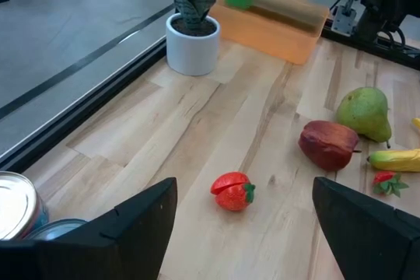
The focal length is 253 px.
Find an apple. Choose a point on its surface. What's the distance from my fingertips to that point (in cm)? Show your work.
Where the fingertips would meet: pixel (247, 186), depth ≈ 11.0 cm
Apple: pixel (328, 145), depth ≈ 33.4 cm
Forward = object depth - fingertip depth = 33.4 - 11.0 = 22.4 cm
Right of the fingertips ≈ 12.9 cm
Down from the fingertips ≈ -1.4 cm
Straight-line distance = √(forward² + right² + down²) = √(22.4² + 12.9² + (-1.4)²) = 25.9 cm
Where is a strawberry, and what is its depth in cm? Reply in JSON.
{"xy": [231, 191], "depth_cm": 28.4}
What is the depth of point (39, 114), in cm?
141.3
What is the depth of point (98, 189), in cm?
29.9
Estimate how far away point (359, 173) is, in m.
0.375
